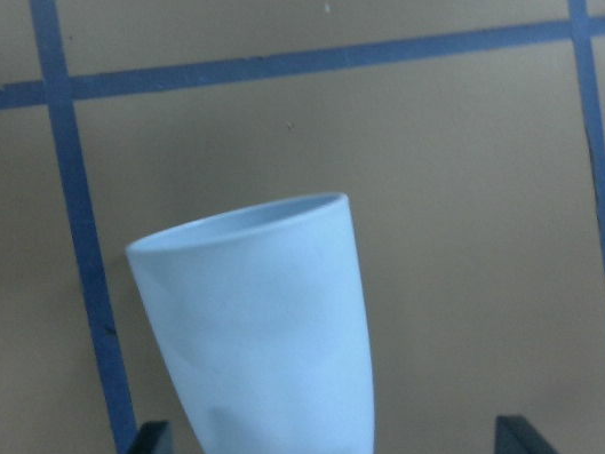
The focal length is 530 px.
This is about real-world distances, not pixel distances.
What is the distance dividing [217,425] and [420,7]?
19.0 centimetres

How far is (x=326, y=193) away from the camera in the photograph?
0.738 ft

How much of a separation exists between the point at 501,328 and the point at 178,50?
186mm

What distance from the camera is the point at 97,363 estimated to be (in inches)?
8.38

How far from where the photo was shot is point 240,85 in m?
0.22

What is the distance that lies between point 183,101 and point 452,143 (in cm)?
11.7

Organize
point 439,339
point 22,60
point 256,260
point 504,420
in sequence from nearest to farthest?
1. point 504,420
2. point 256,260
3. point 22,60
4. point 439,339

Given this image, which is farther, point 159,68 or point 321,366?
point 159,68

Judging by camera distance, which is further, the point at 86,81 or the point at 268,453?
the point at 86,81

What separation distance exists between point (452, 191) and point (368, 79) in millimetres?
61

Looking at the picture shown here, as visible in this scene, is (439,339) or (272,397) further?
(439,339)

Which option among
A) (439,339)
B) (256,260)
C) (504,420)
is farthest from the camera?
(439,339)

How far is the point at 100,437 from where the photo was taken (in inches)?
8.41

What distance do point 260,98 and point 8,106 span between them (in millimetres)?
99

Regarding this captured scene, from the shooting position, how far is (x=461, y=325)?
24.0 centimetres

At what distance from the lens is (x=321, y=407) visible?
0.18 m

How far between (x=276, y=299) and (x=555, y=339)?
0.499 ft

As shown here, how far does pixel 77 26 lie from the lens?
20.9 centimetres

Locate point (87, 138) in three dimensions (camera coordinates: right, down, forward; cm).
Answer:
(-8.6, -3.5, 21.1)

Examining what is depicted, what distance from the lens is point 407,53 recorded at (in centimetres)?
23.3

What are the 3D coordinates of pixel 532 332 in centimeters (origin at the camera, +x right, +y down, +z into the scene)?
(10.6, 4.9, 24.7)

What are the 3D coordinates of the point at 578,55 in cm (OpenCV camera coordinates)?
(12.6, -7.9, 24.8)

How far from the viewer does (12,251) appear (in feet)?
0.68
